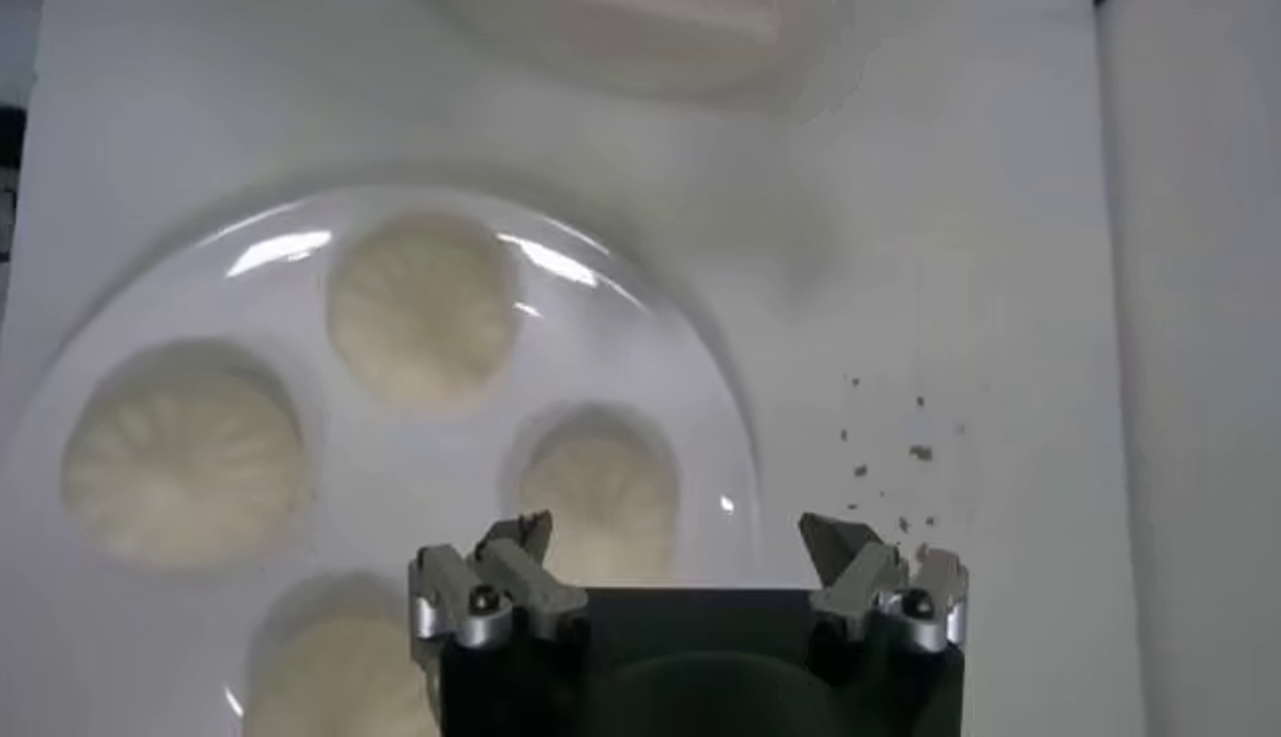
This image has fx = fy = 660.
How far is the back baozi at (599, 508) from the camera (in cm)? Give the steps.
Real size ≈ 7.6 cm
Edge pixels: (521, 508), (677, 508)
Size in pixels = 677 - 521 = 156 px
Distance from the camera = focal length × real size / size in pixels = 660 × 7.6 / 156 = 32.2 cm
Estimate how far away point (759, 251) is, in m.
0.358
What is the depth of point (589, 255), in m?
0.311
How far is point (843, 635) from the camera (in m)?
0.148
